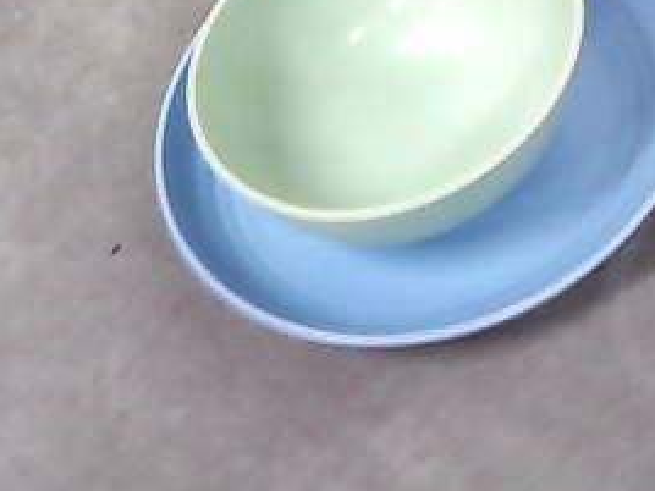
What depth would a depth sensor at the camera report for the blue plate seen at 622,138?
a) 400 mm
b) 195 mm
a

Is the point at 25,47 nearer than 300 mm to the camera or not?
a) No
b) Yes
a

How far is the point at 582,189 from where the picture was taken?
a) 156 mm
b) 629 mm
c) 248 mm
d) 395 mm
d

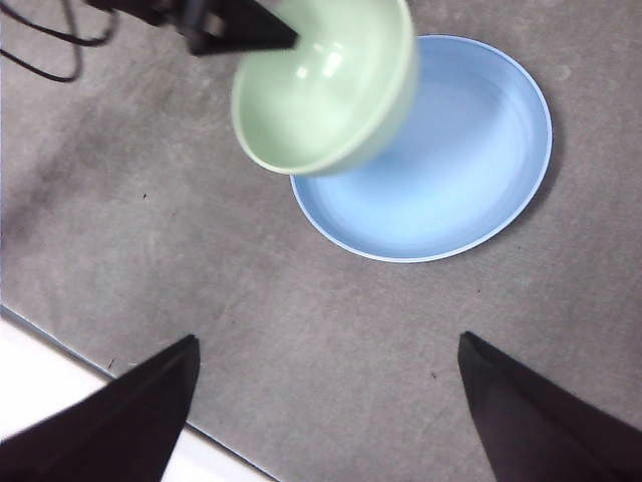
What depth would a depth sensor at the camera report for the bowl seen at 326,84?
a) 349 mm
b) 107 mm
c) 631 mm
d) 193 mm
a

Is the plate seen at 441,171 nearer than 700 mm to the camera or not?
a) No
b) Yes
b

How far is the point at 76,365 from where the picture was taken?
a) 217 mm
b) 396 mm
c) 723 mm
b

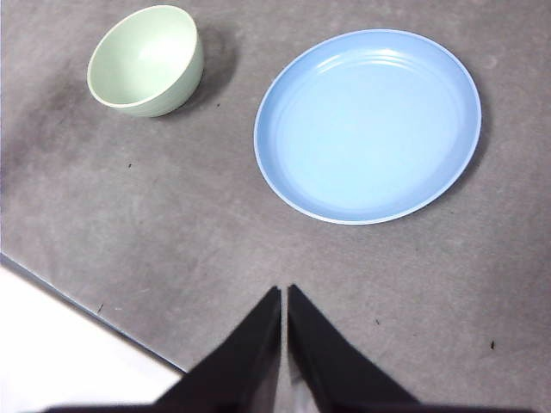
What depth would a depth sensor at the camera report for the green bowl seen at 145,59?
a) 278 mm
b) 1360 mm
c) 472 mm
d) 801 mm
c

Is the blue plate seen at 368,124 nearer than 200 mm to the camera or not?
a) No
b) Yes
a

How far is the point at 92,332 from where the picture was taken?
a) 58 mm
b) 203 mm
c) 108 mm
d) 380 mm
d

